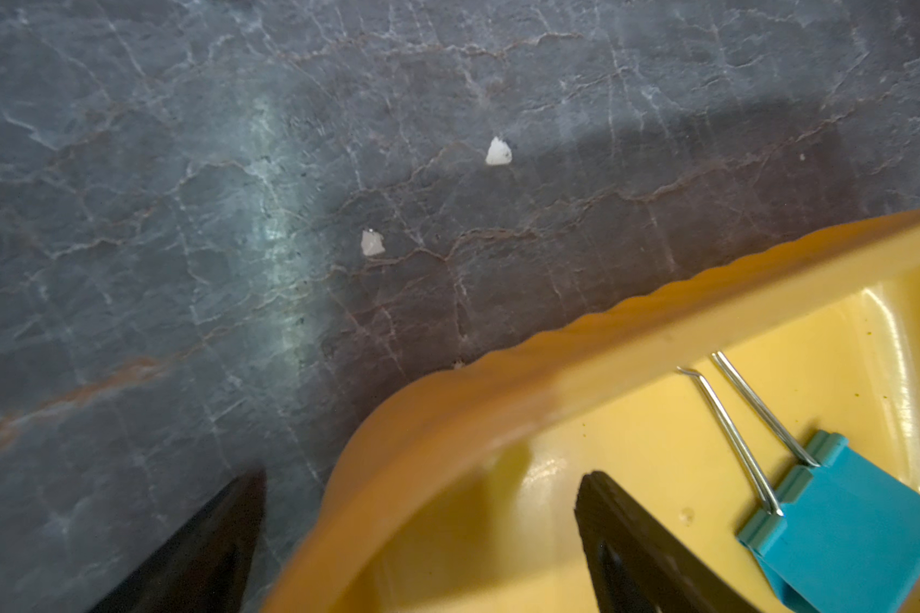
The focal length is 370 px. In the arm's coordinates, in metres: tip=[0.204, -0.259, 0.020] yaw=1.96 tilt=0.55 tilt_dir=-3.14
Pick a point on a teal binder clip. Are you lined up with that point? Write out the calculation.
Teal binder clip: at (841, 537)
Where the gripper would land: (410, 468)
Offset right in the picture ≈ 0.142 m
Offset up in the picture ≈ -0.028 m
Picture right, in the arm's axes = (cos(yaw), sin(yaw)) = (cos(1.96), sin(1.96)) = (-0.379, 0.925)
Picture up, in the arm's axes = (-sin(yaw), cos(yaw)) = (-0.925, -0.379)
Move = offset right × picture right + offset up × picture up = 0.142 × (-0.379, 0.925) + (-0.028) × (-0.925, -0.379) = (-0.028, 0.142) m
Target = tip + move = (0.204, -0.259) + (-0.028, 0.142) = (0.176, -0.117) m
Length of the move = √((-0.028)² + 0.142²) = 0.145 m
Lined up (within 0.02 m)? 0.145 ≥ 0.02, so no
